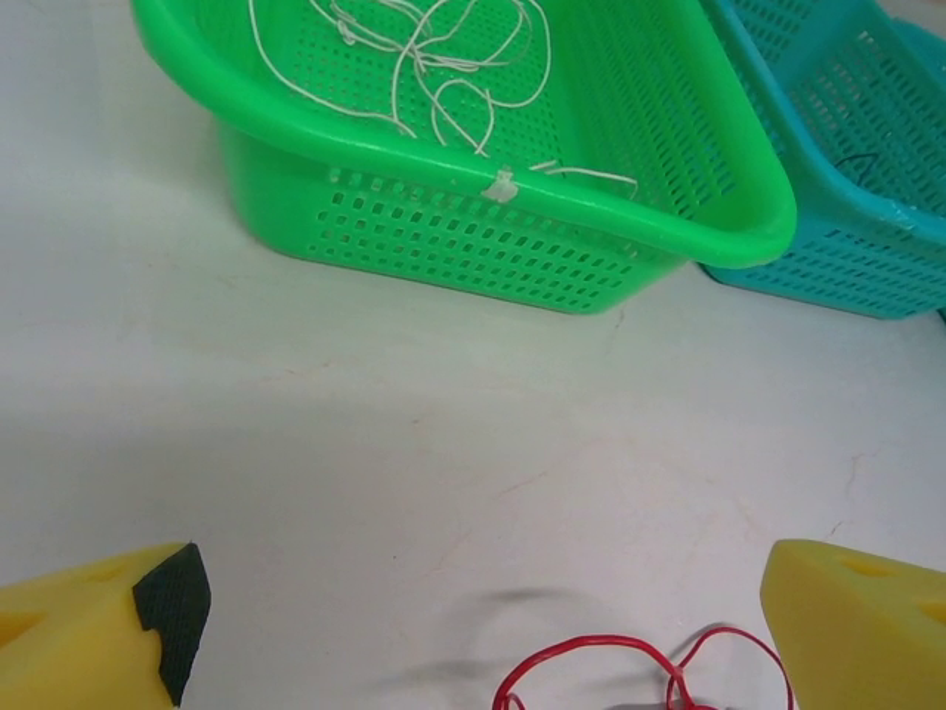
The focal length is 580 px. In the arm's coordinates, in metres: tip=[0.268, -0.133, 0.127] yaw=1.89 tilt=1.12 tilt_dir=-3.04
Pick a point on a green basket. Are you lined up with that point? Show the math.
Green basket: pixel (642, 102)
Going straight down, the gripper lands at: (333, 666)
Error right in the image: about 0.127 m
Error up in the image: about 0.292 m
Image right, in the arm's axes = (cos(yaw), sin(yaw)) = (cos(1.89), sin(1.89)) = (-0.314, 0.949)
Image up, in the arm's axes = (-sin(yaw), cos(yaw)) = (-0.949, -0.314)
Move = error right * image right + error up * image up = 0.127 * (-0.314, 0.949) + 0.292 * (-0.949, -0.314) = (-0.317, 0.029) m
Target = tip + move = (0.268, -0.133) + (-0.317, 0.029) = (-0.049, -0.104) m
Length of the move = sqrt((-0.317)^2 + 0.029^2) = 0.318 m
Lined up (within 0.02 m)? 0.318 >= 0.02, so no
